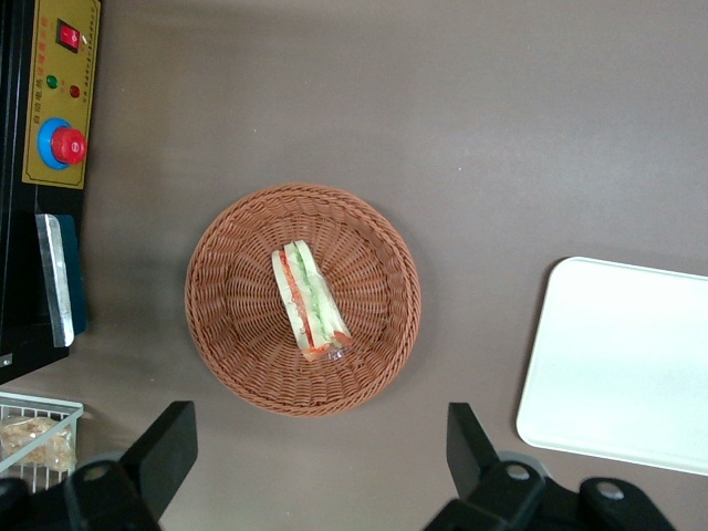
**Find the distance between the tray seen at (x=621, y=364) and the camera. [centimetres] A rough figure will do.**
56

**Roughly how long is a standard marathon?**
A standard marathon is about 42.2 kilometres long.

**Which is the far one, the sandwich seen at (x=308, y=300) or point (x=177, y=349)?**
point (x=177, y=349)

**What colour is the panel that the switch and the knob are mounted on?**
The panel is a golden yellow colour.

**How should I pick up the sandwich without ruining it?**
Gently, without squeezing

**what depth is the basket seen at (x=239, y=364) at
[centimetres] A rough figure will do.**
57

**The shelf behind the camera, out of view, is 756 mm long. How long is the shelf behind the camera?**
756 mm

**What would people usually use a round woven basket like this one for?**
It is normally used for holding or serving food such as bread or fruit.

